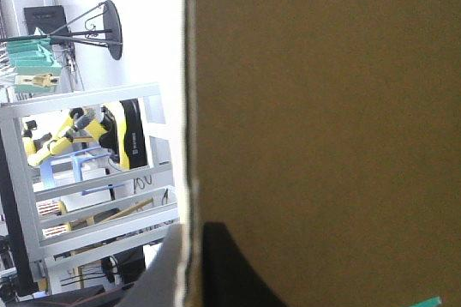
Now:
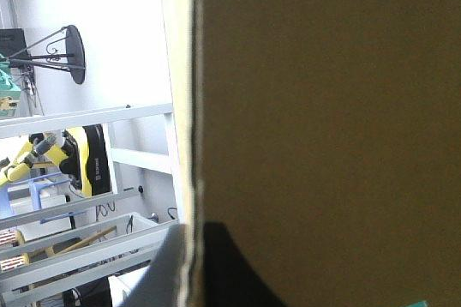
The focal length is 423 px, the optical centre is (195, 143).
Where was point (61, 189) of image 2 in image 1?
[101, 163]
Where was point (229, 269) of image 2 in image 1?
on the gripper
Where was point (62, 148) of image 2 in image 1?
[102, 123]
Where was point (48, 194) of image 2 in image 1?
[89, 167]
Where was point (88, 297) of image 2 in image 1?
[125, 264]
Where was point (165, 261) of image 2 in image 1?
on the gripper
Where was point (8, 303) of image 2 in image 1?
[50, 268]
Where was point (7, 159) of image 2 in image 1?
[49, 134]
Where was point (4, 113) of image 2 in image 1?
[46, 89]
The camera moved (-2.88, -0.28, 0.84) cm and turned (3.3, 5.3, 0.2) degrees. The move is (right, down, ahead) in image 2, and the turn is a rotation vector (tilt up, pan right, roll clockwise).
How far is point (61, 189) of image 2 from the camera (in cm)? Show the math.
Match in image 1: (101, 163)
Lens distortion: small
Corrected for the turn = (101, 163) rotated by (-3.3, -5.3, -0.2) degrees = (59, 189)
Parallax in x = 59 − 61 = -2 px, too small to triangulate
Estimated depth ≈ 403.3 cm
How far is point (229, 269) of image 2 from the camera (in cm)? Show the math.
Match in image 1: it moves with the camera, so can't triangulate
Estimated depth ≈ 9.0 cm
